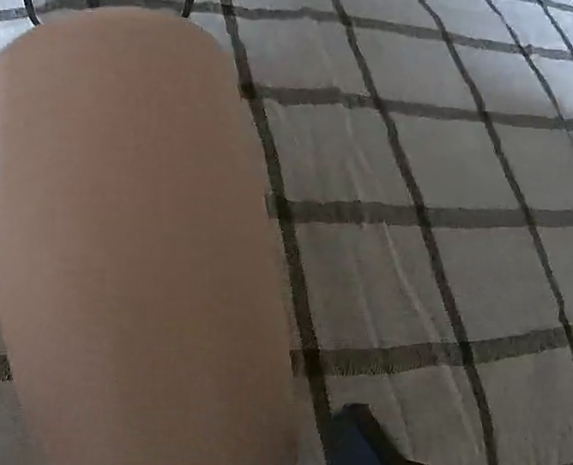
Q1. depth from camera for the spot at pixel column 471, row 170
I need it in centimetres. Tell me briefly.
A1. The depth of the spot at pixel column 471, row 170 is 22.1 centimetres.

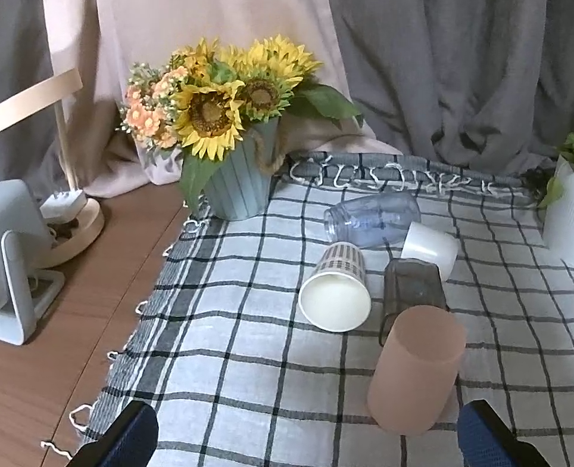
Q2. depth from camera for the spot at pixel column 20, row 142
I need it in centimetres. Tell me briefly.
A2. The depth of the spot at pixel column 20, row 142 is 70.0 centimetres.

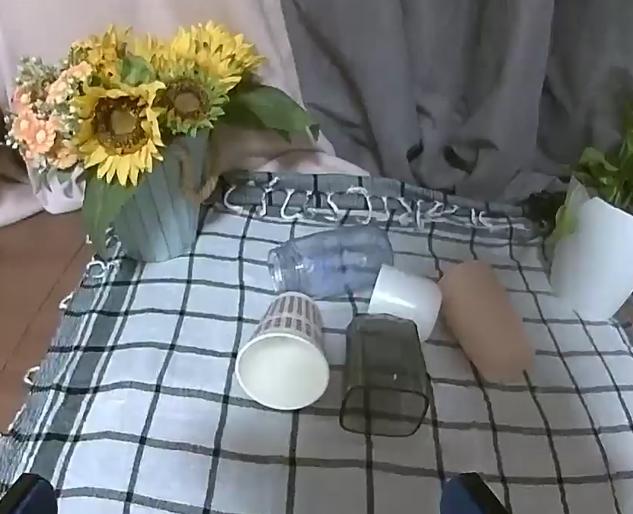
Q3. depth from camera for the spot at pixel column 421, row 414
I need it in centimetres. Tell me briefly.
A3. The depth of the spot at pixel column 421, row 414 is 37.8 centimetres.

